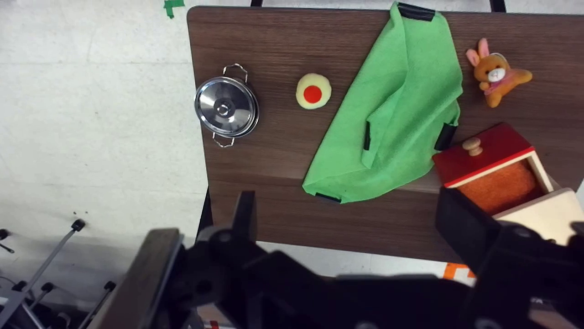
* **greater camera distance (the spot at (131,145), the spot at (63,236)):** The spot at (63,236)
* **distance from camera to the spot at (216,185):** 664 mm
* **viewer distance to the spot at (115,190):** 1747 mm
